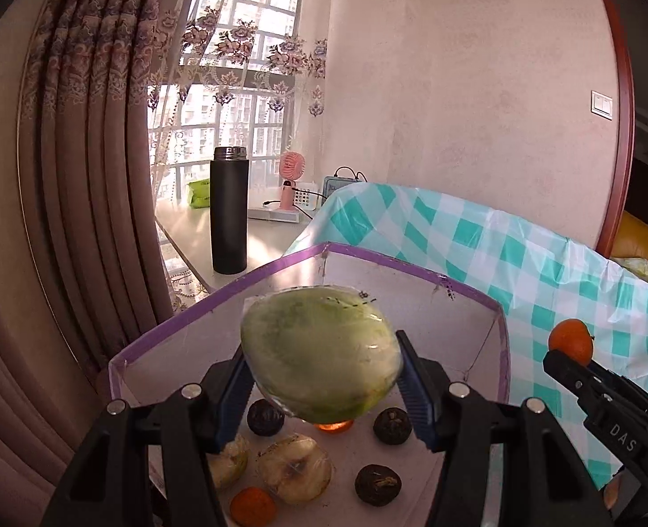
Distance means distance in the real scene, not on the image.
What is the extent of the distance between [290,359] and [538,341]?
511mm

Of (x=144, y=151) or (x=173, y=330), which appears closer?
(x=173, y=330)

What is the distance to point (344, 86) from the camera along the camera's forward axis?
93.8 cm

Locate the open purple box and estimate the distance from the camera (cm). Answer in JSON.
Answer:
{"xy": [503, 346], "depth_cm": 21.1}

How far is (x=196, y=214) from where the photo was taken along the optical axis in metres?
0.777

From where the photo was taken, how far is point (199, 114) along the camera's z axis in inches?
32.29

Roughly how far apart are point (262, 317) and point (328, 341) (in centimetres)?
2.8

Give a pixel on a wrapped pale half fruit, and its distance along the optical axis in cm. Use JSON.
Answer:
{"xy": [295, 469], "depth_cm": 18.1}

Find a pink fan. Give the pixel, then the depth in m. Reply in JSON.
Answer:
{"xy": [291, 178], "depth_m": 0.814}

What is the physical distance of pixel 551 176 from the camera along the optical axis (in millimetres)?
673

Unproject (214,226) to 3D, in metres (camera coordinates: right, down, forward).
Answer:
(-0.184, -0.063, 0.437)

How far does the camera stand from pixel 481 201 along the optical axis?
913 mm

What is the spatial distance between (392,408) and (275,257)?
1.255 ft

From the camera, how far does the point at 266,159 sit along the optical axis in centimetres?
132.3

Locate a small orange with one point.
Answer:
[253,508]

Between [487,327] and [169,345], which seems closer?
[169,345]

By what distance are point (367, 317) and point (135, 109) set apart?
27.26 inches

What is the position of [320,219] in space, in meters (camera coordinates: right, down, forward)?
(-0.004, -0.061, 0.383)

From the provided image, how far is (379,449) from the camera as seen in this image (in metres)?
0.226

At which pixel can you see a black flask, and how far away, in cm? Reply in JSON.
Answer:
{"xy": [228, 213], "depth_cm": 42.8}

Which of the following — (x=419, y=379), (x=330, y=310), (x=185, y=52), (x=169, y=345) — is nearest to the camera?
(x=419, y=379)

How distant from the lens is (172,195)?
39.21 inches
